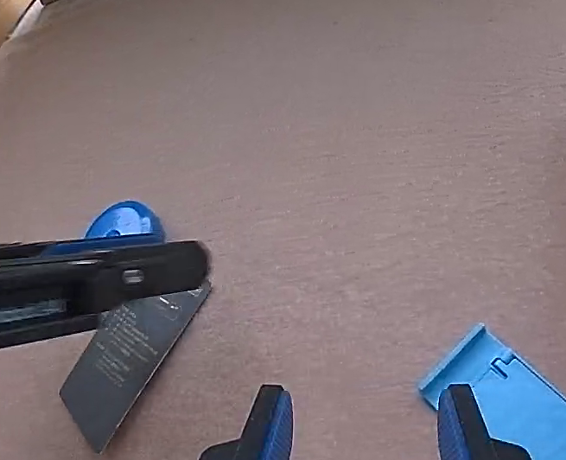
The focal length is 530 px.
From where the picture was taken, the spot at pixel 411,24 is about 294 mm away.
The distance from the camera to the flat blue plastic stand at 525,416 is 171 mm.
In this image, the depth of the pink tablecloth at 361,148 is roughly 260 mm.
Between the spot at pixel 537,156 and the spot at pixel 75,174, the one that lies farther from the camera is the spot at pixel 75,174.
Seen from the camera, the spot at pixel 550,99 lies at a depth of 235 mm.
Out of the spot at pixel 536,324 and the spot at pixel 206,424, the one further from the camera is the spot at pixel 206,424.
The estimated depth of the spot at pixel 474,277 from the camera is 208 mm.
